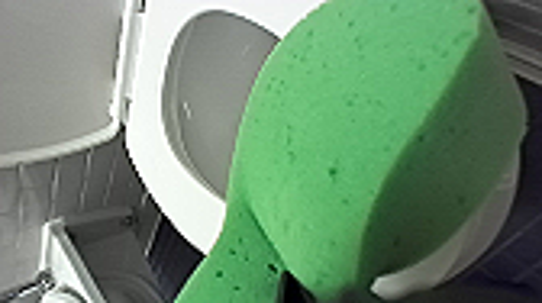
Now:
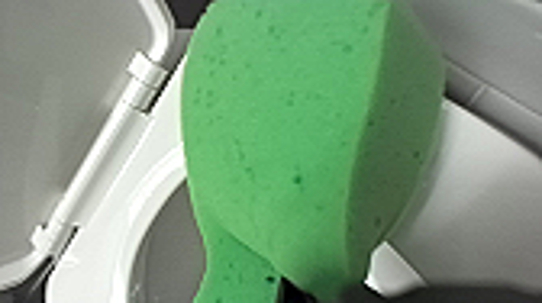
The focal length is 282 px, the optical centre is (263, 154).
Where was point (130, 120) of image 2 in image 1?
[134, 17]
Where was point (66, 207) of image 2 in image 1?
[118, 86]
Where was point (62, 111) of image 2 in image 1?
[95, 20]
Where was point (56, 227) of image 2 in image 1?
[117, 100]
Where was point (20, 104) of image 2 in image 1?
[72, 20]
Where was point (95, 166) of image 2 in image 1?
[124, 53]
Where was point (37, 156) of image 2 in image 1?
[92, 54]
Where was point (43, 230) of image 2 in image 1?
[112, 104]
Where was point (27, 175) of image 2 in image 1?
[91, 68]
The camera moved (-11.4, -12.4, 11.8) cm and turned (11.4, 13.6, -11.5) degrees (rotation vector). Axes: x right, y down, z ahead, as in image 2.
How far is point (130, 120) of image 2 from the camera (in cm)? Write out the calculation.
Same point in image 1: (134, 17)
Lens distortion: small
With the camera's turn undone = (134, 17) rotated by (-11.4, -13.6, 11.5) degrees = (86, 38)
Disparity in y = 38 - 120 = -82 px
Pixels from centre = 38 - 154 = -116 px
Depth = (focal length · move down - pixels from centre · move ahead) / disparity = (282 · (-12.4) - (-116) · 11.8) / (-82) = (-3496.8 - (-1368.8)) / (-82) = -2128 / (-82) = 26.0 cm
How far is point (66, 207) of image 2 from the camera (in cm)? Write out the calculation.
Same point in image 1: (118, 86)
Lens distortion: small
With the camera's turn undone = (118, 86) rotated by (-11.4, -13.6, 11.5) degrees = (43, 99)
Disparity in y = 99 - 207 = -108 px
Pixels from centre = 99 - 154 = -55 px
Depth = (focal length · move down - pixels from centre · move ahead) / disparity = (282 · (-12.4) - (-55) · 11.8) / (-108) = (-3496.8 - (-649)) / (-108) = -2847.8 / (-108) = 26.4 cm
